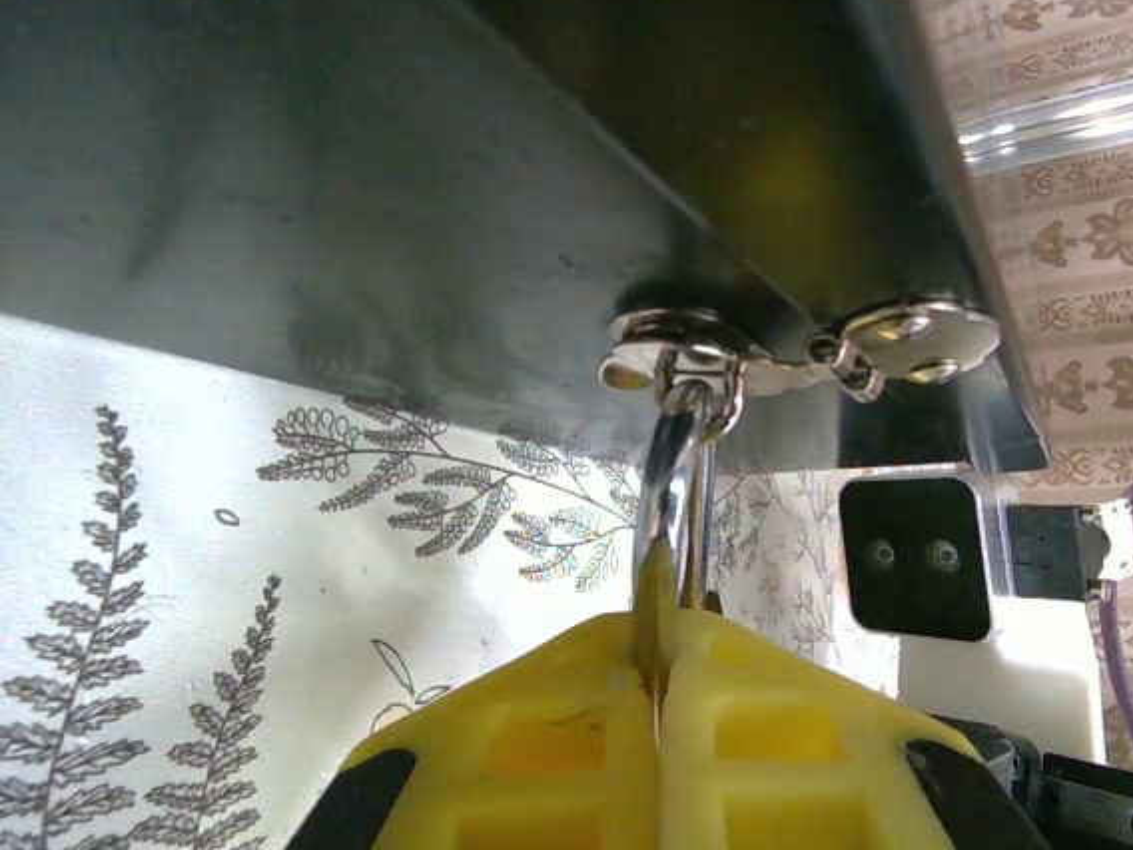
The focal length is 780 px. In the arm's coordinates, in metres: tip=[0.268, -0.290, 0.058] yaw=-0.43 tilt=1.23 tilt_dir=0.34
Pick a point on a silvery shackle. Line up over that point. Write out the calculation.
Silvery shackle: at (679, 467)
Where the gripper would land: (397, 647)
Error right in the picture ≈ -0.013 m (measured parallel to the ground, though from here the point appears right of the landing spot)
Error up in the picture ≈ 0.021 m
Picture right, in the arm's axes = (cos(yaw), sin(yaw)) = (cos(-0.43), sin(-0.43)) = (0.909, -0.417)
Picture up, in the arm's axes = (-sin(yaw), cos(yaw)) = (0.417, 0.909)
Move = error right * picture right + error up * picture up = -0.013 * (0.909, -0.417) + 0.021 * (0.417, 0.909) = (-0.003, 0.025) m
New position = tip + move = (0.268, -0.290) + (-0.003, 0.025) = (0.265, -0.265) m
Length of the move = sqrt((-0.003)^2 + 0.025^2) = 0.025 m
Lined up before the move (within 0.02 m)? 0.025 >= 0.02, so no
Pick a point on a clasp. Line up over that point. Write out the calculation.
Clasp: at (778, 378)
Where the gripper would land: (397, 647)
Error right in the picture ≈ -0.001 m
Error up in the picture ≈ 0.033 m
Picture right, in the arm's axes = (cos(yaw), sin(yaw)) = (cos(-0.43), sin(-0.43)) = (0.909, -0.417)
Picture up, in the arm's axes = (-sin(yaw), cos(yaw)) = (0.417, 0.909)
Move = error right * picture right + error up * picture up = -0.001 * (0.909, -0.417) + 0.033 * (0.417, 0.909) = (0.013, 0.030) m
New position = tip + move = (0.268, -0.290) + (0.013, 0.030) = (0.281, -0.260) m
Length of the move = sqrt(0.013^2 + 0.030^2) = 0.033 m
Lined up before the move (within 0.02 m)? 0.033 >= 0.02, so no
